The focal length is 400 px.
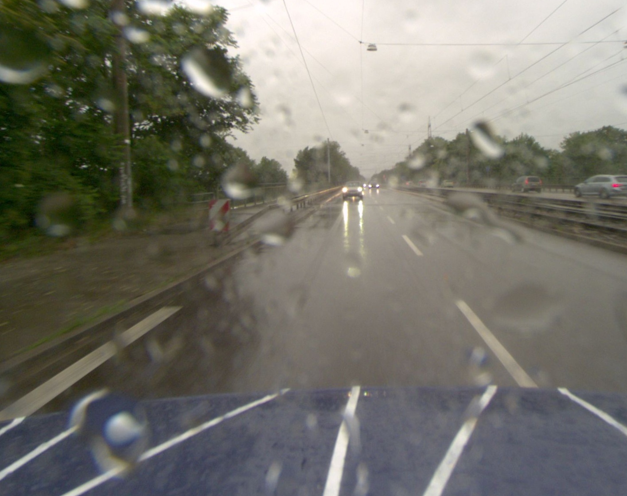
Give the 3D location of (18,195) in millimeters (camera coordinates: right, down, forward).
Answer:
(-5565, -1086, 8366)

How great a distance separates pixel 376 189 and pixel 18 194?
72105 millimetres

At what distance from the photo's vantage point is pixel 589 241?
9308mm

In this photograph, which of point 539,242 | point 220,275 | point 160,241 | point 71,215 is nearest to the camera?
point 220,275

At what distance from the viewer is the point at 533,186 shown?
34.2 metres

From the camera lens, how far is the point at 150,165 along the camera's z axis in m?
14.0

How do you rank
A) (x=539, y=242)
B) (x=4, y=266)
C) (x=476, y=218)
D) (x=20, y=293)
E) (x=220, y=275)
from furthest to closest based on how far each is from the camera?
(x=476, y=218) > (x=539, y=242) > (x=4, y=266) > (x=220, y=275) > (x=20, y=293)

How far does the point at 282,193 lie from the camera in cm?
3431

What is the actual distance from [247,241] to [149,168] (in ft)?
18.0

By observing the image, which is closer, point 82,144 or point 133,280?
point 133,280

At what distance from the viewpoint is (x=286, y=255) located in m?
9.94

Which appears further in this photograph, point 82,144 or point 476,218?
point 476,218

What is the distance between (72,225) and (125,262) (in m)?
2.70

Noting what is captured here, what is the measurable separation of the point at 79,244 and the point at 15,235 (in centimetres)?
123

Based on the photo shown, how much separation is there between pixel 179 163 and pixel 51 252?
609 centimetres

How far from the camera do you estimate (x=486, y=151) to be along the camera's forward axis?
74198mm

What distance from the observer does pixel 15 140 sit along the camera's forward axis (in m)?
7.91

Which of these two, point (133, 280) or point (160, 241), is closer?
point (133, 280)

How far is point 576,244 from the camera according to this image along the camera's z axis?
8700 mm

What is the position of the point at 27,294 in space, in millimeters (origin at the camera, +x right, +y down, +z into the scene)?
(-4139, 607, 6643)

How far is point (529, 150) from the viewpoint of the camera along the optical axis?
67653 mm

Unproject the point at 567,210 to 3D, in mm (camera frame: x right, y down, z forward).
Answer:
(10806, -1578, 15911)

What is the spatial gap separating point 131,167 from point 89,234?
3297 mm
